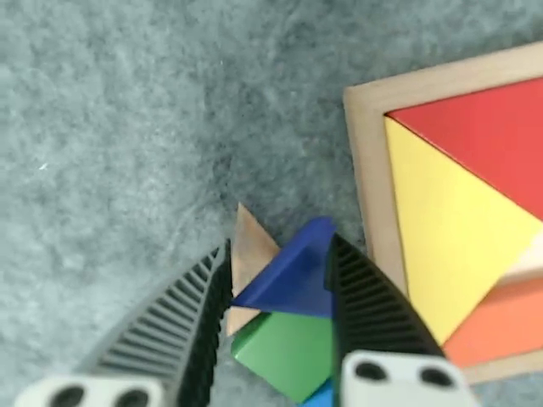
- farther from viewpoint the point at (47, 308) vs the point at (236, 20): point at (47, 308)
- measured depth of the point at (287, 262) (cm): 12.4
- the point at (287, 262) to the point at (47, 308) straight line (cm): 9.7
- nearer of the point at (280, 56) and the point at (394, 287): point at (394, 287)
